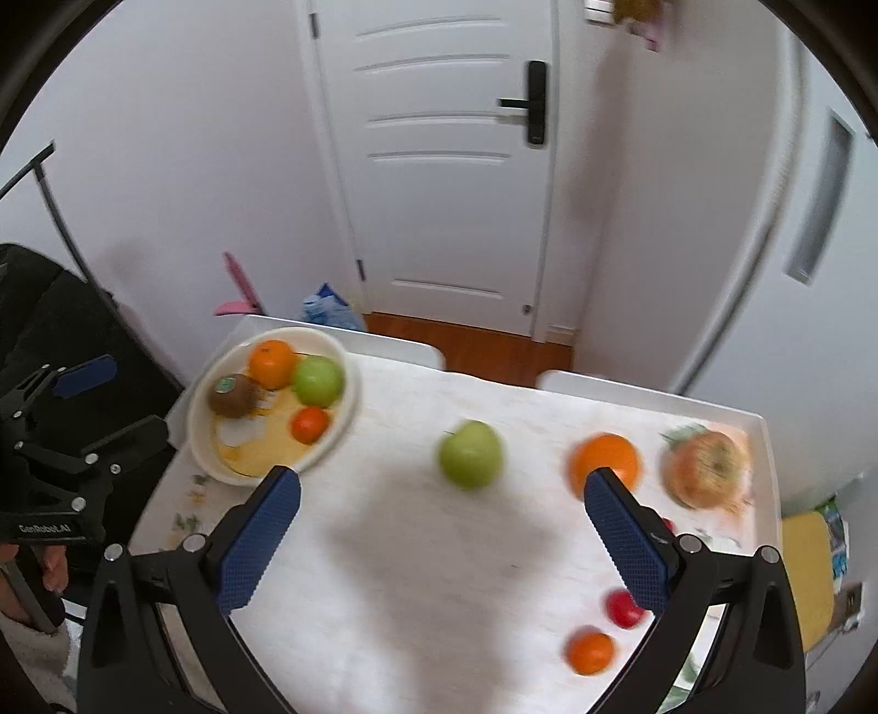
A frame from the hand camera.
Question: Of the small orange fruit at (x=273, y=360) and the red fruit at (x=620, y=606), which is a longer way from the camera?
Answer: the small orange fruit

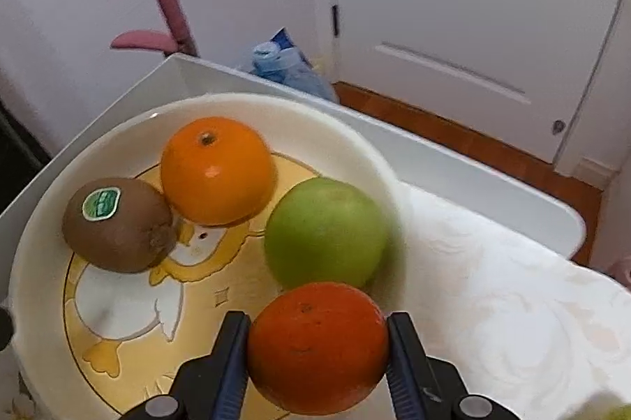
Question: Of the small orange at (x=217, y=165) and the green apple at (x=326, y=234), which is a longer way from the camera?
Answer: the small orange

